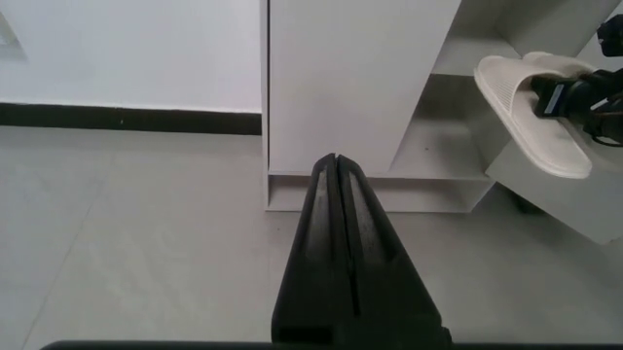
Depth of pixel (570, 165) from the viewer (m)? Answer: 0.381 m
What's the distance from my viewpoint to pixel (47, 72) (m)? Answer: 0.790 m
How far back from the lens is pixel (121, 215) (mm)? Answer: 759 mm
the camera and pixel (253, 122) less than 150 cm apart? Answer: yes
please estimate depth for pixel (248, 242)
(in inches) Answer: 29.7 in
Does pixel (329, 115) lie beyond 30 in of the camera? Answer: no
